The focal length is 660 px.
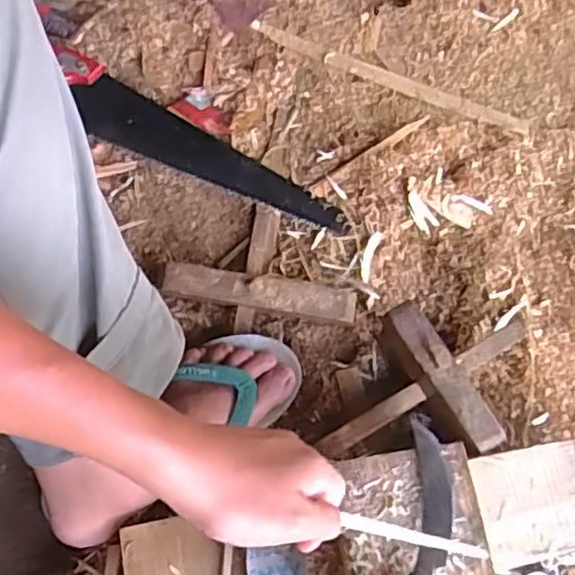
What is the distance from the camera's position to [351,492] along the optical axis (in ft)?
1.658

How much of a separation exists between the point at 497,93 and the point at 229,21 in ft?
1.075

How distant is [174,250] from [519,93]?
44.2 cm

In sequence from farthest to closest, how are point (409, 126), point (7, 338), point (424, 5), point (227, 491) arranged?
1. point (424, 5)
2. point (409, 126)
3. point (227, 491)
4. point (7, 338)

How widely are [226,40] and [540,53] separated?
38.0cm

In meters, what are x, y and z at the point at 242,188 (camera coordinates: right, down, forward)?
(-0.049, -0.108, 0.714)

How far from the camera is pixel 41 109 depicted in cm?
38.0

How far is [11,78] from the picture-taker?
350 mm

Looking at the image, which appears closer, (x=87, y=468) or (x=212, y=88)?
(x=87, y=468)

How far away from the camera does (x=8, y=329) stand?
29.7 centimetres

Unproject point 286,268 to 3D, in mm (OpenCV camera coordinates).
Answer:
(-2, -19, 680)

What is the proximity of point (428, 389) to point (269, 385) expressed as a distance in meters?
0.149

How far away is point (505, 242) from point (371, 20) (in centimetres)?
31.8

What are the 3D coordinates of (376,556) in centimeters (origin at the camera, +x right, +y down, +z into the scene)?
(6.5, 19.8, 49.1)

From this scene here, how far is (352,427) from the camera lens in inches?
24.18

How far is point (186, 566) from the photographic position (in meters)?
0.534

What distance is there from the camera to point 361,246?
0.698m

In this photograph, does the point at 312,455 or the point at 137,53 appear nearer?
the point at 312,455

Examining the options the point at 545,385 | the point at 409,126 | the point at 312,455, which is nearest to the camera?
the point at 312,455

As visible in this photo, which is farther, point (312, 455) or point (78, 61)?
point (78, 61)

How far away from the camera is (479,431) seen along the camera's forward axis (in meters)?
0.585

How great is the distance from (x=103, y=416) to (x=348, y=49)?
60.9 centimetres

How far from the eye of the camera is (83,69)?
28.59 inches
